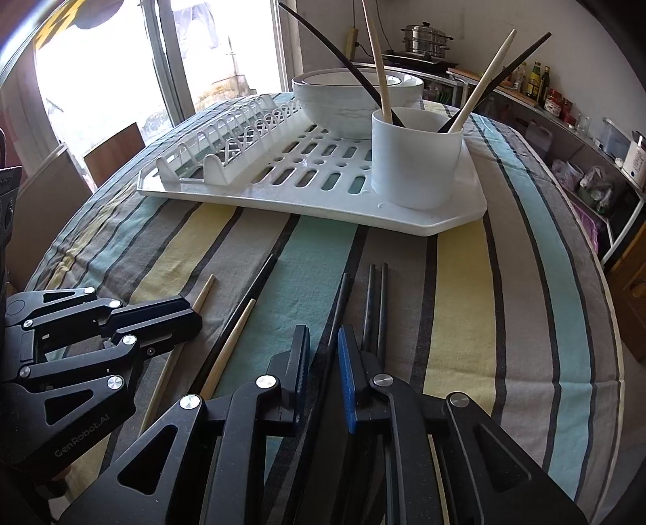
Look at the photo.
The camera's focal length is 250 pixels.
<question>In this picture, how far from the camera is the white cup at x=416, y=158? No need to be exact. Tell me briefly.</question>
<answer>Relative to the camera, the white cup at x=416, y=158 sits at a depth of 5 inches.</answer>
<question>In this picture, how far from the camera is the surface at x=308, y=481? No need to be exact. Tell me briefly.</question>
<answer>Relative to the camera, the surface at x=308, y=481 sits at a depth of 3 inches.</answer>
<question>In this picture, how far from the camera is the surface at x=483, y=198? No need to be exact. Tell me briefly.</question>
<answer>Relative to the camera, the surface at x=483, y=198 sits at a depth of 6 inches.</answer>
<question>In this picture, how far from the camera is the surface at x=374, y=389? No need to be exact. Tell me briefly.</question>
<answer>Relative to the camera, the surface at x=374, y=389 sits at a depth of 3 inches.</answer>
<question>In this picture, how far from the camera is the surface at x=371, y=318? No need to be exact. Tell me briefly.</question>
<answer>Relative to the camera, the surface at x=371, y=318 sits at a depth of 5 inches.</answer>
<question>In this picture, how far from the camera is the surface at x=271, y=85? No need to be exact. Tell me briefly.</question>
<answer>Relative to the camera, the surface at x=271, y=85 sits at a depth of 47 inches.</answer>
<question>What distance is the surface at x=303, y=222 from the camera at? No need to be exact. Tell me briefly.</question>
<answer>The surface at x=303, y=222 is at a depth of 7 inches.</answer>
